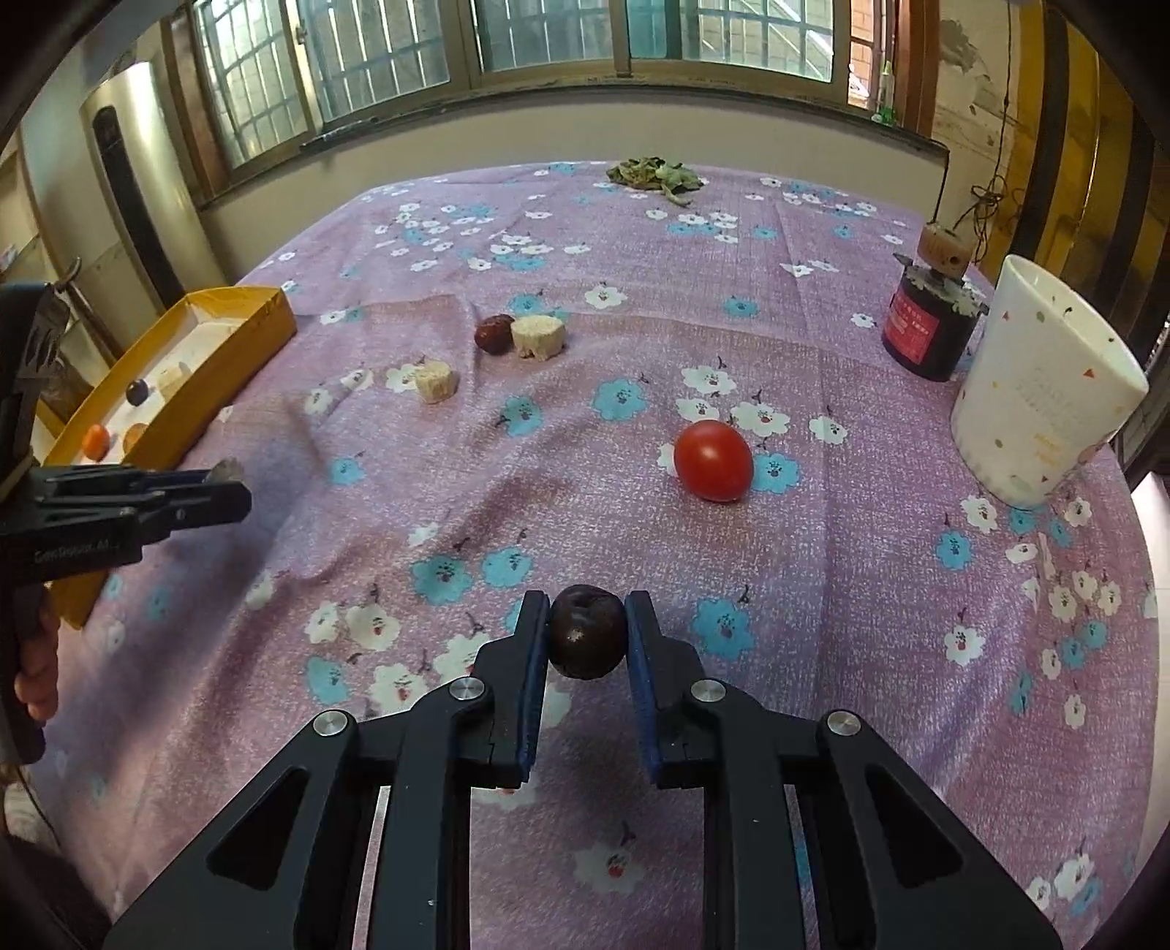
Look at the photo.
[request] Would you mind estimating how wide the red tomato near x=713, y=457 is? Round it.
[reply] 3 centimetres
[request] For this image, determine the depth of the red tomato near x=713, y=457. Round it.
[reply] 16 centimetres
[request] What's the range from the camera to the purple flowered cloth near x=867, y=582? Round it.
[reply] 14 centimetres
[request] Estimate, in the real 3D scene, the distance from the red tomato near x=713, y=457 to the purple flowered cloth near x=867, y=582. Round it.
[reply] 8 centimetres
